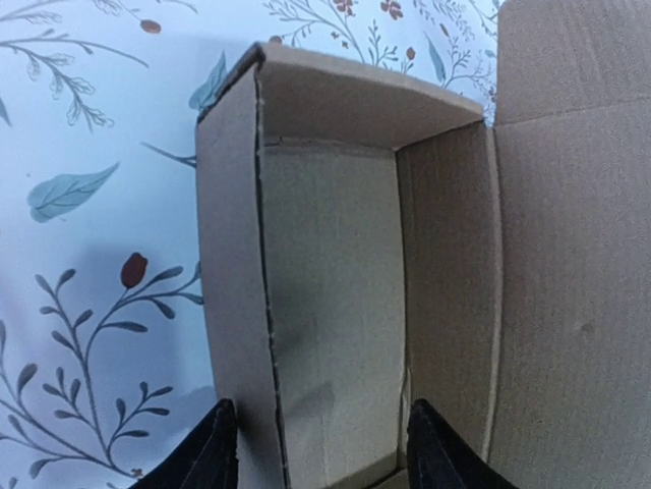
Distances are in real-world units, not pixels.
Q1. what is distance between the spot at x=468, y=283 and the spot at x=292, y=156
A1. 83 millimetres

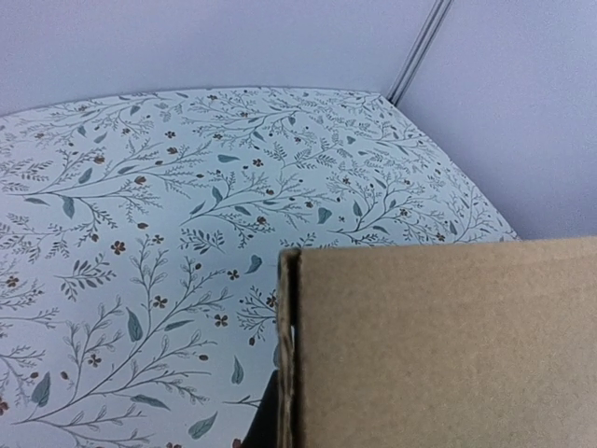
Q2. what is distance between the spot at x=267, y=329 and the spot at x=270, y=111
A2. 412 millimetres

